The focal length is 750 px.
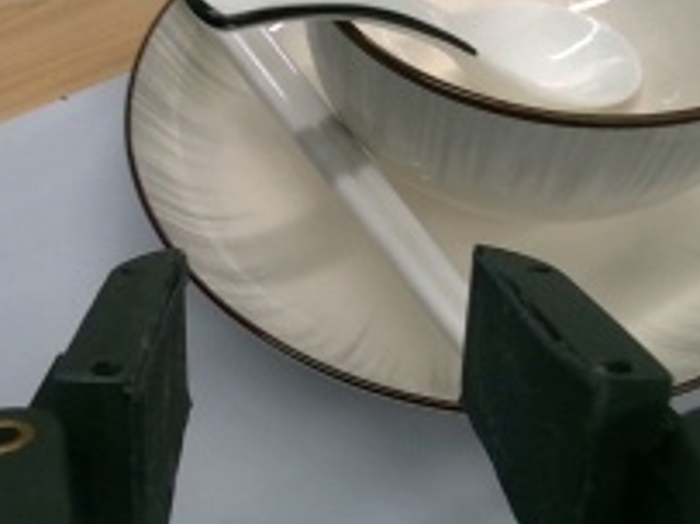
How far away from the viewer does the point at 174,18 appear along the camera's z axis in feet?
0.69

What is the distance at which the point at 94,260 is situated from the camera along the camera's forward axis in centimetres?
20.1

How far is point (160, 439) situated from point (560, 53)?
0.16m

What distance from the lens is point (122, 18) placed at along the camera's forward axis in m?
0.28

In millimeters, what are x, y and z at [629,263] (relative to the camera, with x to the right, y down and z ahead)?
(69, 0, 198)

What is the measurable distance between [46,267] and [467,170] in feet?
0.39

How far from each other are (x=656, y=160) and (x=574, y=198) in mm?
17

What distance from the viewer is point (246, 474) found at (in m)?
0.17

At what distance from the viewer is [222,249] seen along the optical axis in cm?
18.6

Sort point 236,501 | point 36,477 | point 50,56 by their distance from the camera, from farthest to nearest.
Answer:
1. point 50,56
2. point 236,501
3. point 36,477

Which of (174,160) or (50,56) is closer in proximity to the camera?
(174,160)

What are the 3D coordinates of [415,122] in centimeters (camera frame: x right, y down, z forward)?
(1.2, -2.7, 14.9)

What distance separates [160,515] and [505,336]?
4.6cm

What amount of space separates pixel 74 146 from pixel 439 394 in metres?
0.14

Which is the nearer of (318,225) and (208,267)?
(208,267)

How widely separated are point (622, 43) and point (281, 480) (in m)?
0.14

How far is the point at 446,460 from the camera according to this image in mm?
176

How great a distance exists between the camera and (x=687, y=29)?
200 millimetres

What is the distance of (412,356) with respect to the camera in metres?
0.17

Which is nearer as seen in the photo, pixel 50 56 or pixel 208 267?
pixel 208 267

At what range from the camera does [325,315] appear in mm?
182

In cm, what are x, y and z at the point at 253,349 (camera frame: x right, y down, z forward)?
(-2.5, 2.2, 18.9)

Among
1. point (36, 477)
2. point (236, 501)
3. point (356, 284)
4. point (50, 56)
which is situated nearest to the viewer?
point (36, 477)
